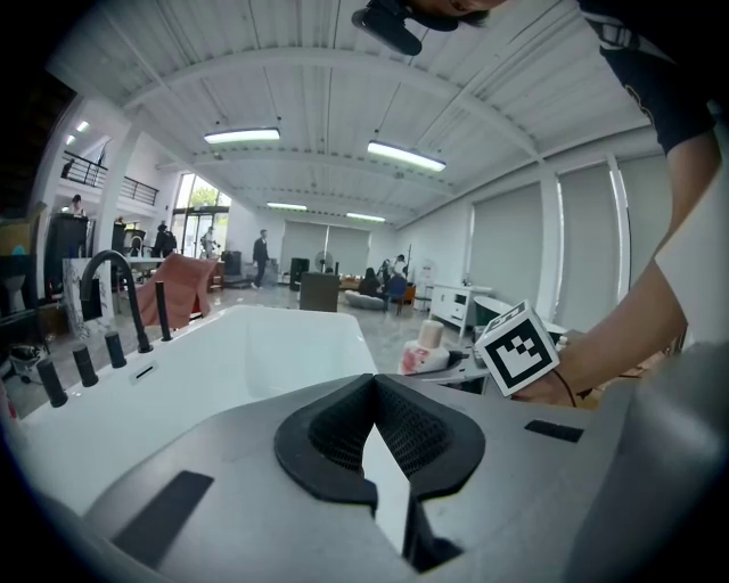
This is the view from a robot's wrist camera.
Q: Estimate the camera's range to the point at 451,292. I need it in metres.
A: 2.90 metres, roughly.
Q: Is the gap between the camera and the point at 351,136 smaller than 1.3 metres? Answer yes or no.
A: No.
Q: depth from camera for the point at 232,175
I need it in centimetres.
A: Approximately 302 centimetres.
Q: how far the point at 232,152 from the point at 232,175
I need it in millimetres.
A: Around 1172 millimetres, point to point.
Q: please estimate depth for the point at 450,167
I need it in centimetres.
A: Around 256 centimetres.
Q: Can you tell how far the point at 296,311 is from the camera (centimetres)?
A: I'd say 97 centimetres.
